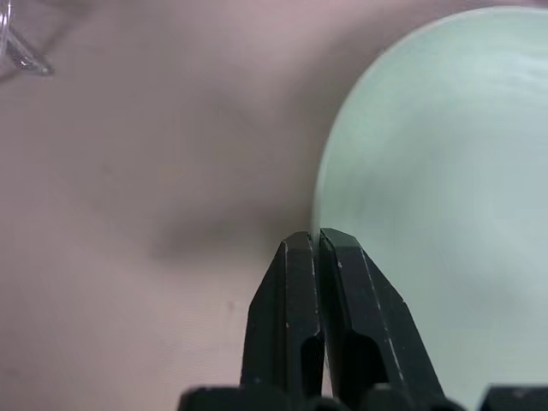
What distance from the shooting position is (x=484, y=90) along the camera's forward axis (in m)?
0.14

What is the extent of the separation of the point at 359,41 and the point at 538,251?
0.362 ft

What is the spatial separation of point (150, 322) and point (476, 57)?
0.16 metres

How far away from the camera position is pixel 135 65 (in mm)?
123

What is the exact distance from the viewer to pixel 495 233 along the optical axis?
12.9 centimetres

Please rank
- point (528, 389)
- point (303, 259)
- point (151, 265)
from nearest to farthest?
point (528, 389)
point (303, 259)
point (151, 265)

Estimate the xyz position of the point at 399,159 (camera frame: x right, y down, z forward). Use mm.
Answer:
(48, -17, 125)

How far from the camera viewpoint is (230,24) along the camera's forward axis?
131mm

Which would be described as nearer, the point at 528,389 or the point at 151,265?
the point at 528,389

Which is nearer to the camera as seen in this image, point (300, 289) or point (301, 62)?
point (300, 289)

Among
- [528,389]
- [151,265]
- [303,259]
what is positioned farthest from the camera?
[151,265]

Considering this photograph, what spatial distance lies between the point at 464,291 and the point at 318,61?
10.5cm

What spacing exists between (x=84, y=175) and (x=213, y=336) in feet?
0.24

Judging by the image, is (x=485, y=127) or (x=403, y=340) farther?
(x=485, y=127)

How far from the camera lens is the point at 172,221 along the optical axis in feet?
0.39

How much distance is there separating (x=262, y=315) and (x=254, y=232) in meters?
0.06

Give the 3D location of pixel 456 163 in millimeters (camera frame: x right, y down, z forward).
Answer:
(72, -16, 130)

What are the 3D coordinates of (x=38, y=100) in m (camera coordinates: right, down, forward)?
(-0.081, -0.037, 0.117)

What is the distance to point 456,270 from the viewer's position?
124mm

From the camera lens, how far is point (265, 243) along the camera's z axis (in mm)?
126

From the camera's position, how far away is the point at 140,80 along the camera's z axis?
0.12 m

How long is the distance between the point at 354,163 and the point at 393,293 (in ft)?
0.19

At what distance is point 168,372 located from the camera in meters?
0.12
